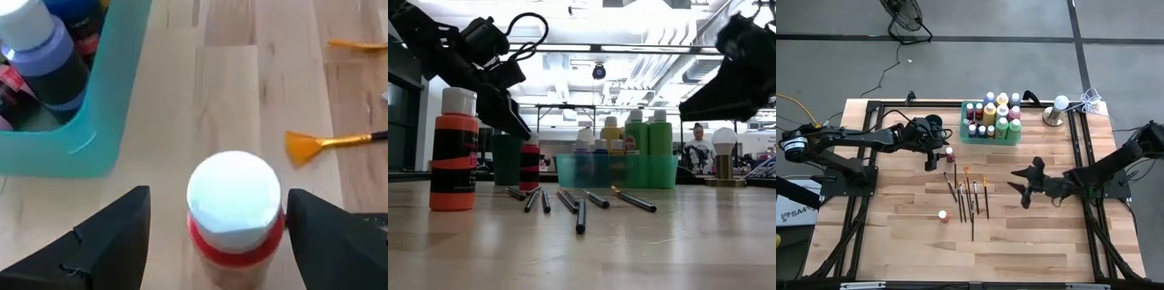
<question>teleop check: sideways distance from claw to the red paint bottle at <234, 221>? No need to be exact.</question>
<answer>2 millimetres to the right</answer>
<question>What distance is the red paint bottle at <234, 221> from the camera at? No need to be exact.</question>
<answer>95 millimetres</answer>
